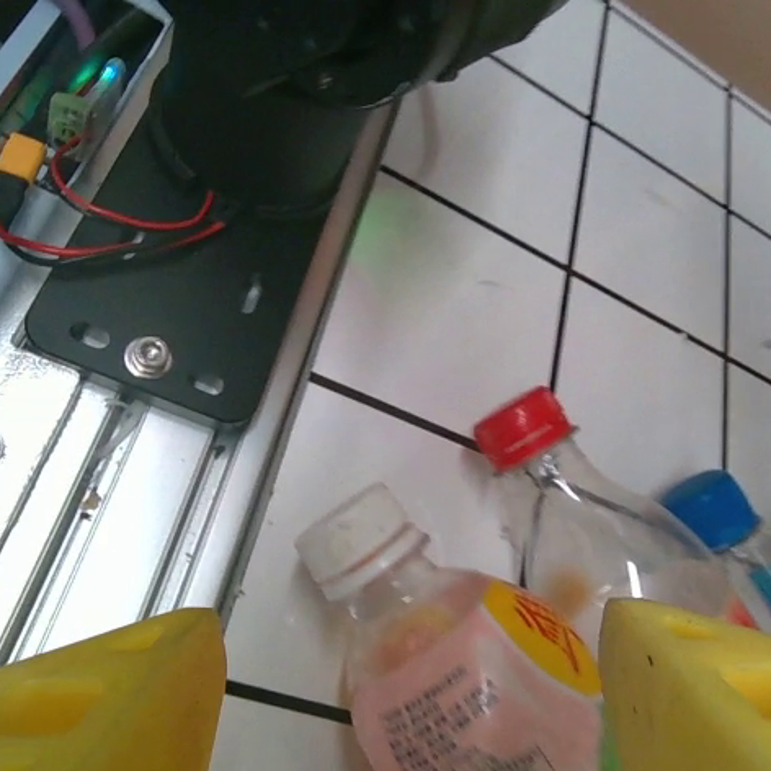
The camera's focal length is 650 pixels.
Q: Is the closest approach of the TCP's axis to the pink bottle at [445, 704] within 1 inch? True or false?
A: False
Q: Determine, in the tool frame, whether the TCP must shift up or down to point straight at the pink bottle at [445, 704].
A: down
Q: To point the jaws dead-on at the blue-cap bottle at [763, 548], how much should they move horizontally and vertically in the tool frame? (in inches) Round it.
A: right by 7 / down by 5
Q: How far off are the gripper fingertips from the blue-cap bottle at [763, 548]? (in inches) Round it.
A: 10
